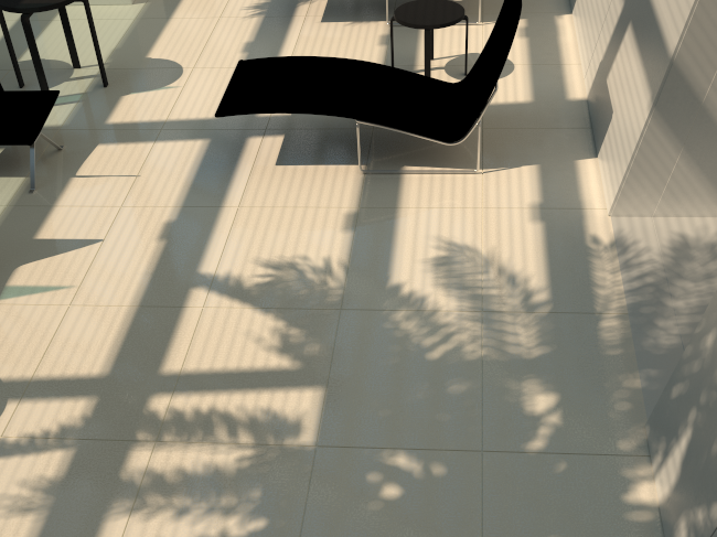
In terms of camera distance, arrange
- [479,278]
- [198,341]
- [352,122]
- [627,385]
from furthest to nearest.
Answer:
[352,122]
[479,278]
[198,341]
[627,385]

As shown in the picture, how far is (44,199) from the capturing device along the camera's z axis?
6893 millimetres

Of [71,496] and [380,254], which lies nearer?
[71,496]

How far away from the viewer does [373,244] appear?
620cm

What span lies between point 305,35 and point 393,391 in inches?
193

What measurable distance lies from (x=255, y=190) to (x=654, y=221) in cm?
268

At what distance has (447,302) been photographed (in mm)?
5645

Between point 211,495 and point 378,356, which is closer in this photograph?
point 211,495

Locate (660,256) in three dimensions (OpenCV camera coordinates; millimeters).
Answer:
(1835, -67, 5921)

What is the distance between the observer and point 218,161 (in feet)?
23.7

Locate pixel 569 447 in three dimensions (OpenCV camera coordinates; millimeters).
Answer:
(1032, 868, 4619)

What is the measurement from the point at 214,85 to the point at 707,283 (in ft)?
14.6

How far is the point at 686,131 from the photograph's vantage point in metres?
5.95

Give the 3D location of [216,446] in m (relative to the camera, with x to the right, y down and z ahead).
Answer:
(-0.71, 0.89, 4.75)

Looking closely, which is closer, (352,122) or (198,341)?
(198,341)

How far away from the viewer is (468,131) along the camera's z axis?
22.0ft

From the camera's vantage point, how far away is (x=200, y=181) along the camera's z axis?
698cm

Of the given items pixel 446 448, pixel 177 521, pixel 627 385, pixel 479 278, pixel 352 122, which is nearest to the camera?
pixel 177 521

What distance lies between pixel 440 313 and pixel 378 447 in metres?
1.13

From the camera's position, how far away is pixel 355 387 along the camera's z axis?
507 centimetres

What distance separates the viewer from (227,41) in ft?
29.7

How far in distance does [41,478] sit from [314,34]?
554cm

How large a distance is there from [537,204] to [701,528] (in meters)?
3.09
